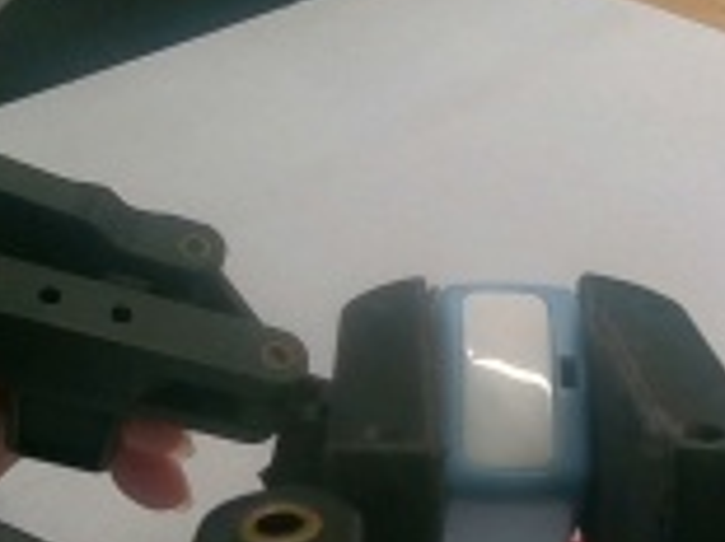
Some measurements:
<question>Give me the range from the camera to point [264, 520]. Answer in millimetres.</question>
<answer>Approximately 71 mm.</answer>
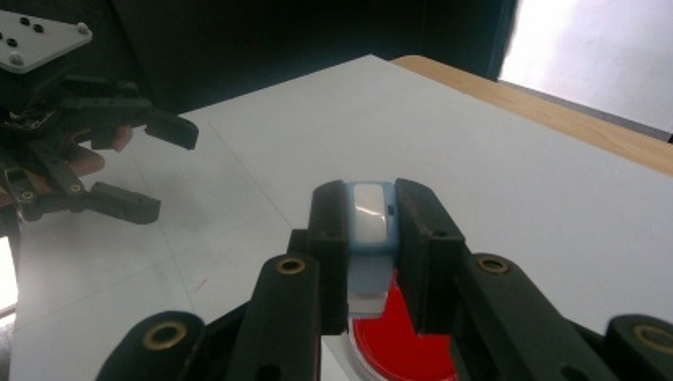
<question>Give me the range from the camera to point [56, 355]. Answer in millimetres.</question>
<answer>Approximately 223 mm.</answer>
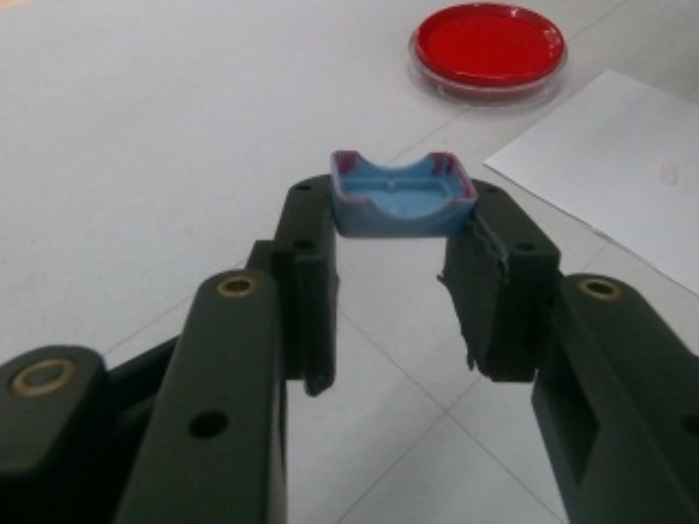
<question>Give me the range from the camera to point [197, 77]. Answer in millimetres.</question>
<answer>Approximately 262 mm.</answer>
